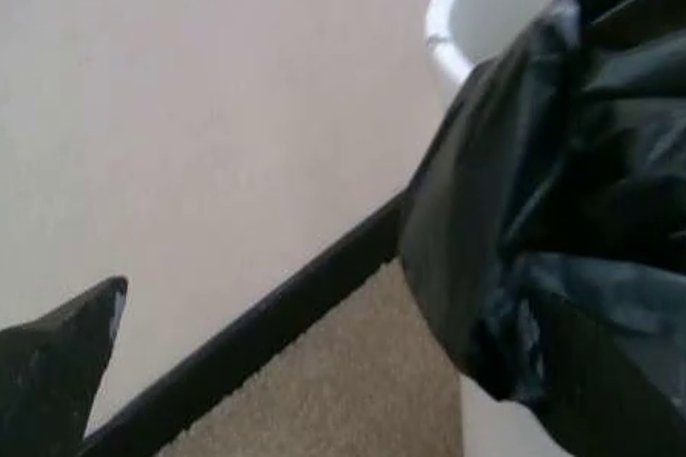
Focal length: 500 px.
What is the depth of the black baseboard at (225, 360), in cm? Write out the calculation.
Actual size ≈ 4.8 cm
Opposite edges: (210, 341), (242, 380)
Apparent size = √((242 - 210)² + (380 - 341)²) = 50 px
Depth = focal length × actual size / apparent size = 500 × 4.8 / 50 = 48.0 cm
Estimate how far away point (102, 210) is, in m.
0.37
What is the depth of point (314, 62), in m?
0.45
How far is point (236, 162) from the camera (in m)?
0.43
